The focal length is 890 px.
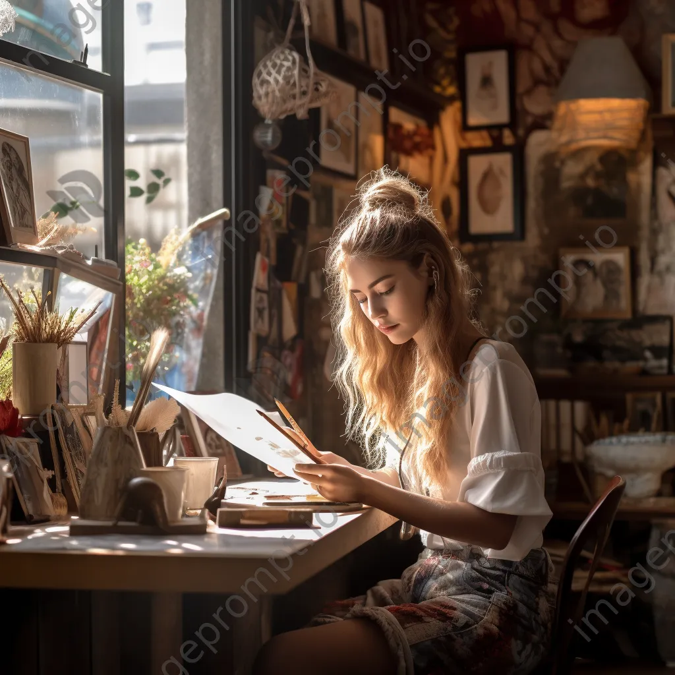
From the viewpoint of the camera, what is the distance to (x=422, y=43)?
162 inches

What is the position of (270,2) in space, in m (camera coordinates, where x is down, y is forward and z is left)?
(-1.14, 3.02, 0.23)

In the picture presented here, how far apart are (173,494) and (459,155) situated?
3.07m

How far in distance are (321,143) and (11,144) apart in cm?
162

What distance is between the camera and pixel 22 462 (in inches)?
61.6

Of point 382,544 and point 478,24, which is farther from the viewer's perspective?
point 478,24

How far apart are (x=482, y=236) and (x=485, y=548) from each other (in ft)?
8.88

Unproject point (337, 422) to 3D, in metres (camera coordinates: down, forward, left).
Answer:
(0.34, 3.51, 0.00)

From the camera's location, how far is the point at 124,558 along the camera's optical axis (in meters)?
1.25

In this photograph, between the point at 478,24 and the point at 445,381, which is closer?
the point at 445,381

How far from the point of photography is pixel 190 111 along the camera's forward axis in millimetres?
2842

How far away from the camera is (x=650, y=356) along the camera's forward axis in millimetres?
3898

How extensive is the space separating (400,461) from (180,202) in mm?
1294

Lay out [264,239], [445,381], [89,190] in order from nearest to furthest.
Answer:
[445,381] → [89,190] → [264,239]

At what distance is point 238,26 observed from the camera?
2883 millimetres

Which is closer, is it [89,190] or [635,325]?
[89,190]

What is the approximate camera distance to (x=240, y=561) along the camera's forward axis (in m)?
1.22

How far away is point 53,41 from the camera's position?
2.07 meters

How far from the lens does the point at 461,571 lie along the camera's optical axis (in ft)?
5.35

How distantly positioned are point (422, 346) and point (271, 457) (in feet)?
1.22

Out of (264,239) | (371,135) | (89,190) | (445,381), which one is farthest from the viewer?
(371,135)

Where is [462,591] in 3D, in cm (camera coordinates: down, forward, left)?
(46, 159, -23)

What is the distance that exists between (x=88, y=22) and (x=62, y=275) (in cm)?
65
